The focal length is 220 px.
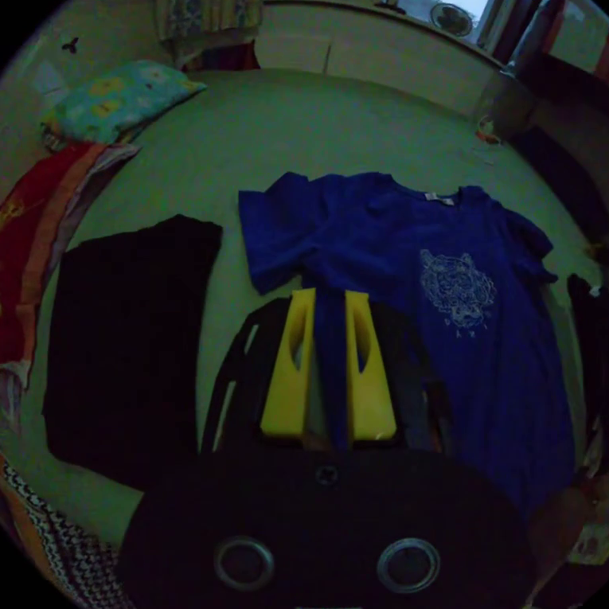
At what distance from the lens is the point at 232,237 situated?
1.394ft

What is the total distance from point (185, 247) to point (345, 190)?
14.22 inches

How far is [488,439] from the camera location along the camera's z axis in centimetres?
26.9

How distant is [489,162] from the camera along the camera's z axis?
781 millimetres

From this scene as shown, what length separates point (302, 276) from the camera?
1.270 ft

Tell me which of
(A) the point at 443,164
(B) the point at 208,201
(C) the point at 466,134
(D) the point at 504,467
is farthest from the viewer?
(C) the point at 466,134

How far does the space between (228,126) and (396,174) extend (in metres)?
0.618

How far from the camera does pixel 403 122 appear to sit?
814mm

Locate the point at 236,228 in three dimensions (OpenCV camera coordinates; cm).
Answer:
(-14.2, -15.3, 43.4)

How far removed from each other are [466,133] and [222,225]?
1612 mm

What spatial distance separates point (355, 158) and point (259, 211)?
37.3 cm

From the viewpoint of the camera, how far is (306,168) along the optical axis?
1.752 feet

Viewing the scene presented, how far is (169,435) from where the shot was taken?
280mm

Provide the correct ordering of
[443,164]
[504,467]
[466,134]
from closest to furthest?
1. [504,467]
2. [443,164]
3. [466,134]

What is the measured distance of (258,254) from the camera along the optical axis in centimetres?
38.3

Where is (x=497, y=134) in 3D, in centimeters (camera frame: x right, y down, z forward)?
(141.4, -132.8, 97.6)

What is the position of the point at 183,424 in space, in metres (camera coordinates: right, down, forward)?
(-0.190, 0.181, 0.289)

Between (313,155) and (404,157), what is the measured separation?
332 mm

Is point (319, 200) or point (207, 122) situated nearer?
point (319, 200)

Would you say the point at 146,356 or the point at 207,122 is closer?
the point at 146,356

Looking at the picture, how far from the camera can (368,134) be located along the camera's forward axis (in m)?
0.678

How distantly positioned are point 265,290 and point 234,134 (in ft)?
2.068

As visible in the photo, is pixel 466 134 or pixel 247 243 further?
pixel 466 134
